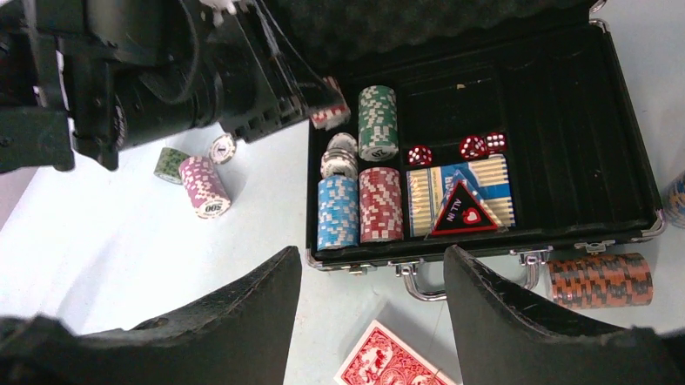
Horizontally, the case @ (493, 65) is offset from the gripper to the right.
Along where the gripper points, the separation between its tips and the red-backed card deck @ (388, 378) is 10 mm.
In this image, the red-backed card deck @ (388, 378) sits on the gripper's right.
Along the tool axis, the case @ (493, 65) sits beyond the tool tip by 264 mm.
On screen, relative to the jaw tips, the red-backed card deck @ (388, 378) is lower.
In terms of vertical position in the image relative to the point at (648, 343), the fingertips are further up.
